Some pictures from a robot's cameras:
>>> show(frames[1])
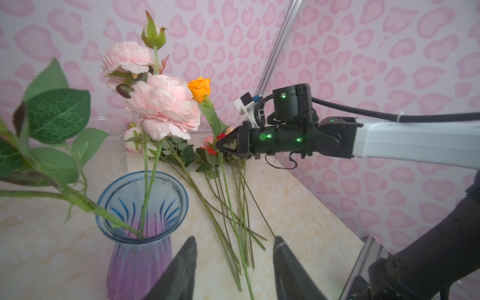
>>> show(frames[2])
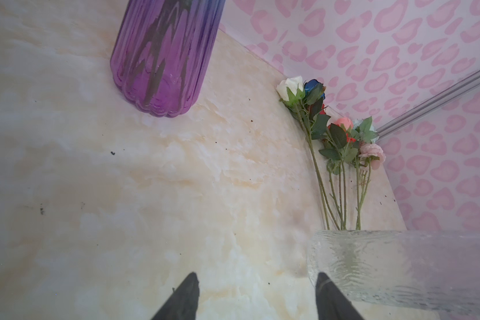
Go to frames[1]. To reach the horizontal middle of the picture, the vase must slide right.
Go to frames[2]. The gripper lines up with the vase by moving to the left.
